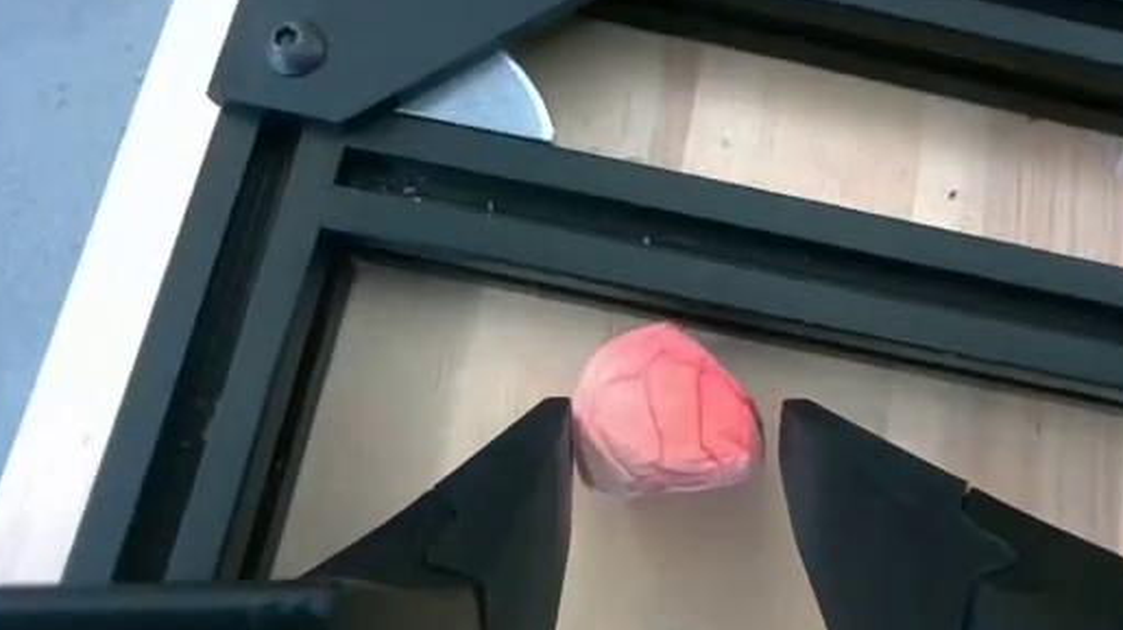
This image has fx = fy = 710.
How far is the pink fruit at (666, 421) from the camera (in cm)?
10.9
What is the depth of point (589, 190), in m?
0.109
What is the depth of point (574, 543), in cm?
11.8
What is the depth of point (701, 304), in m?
0.110
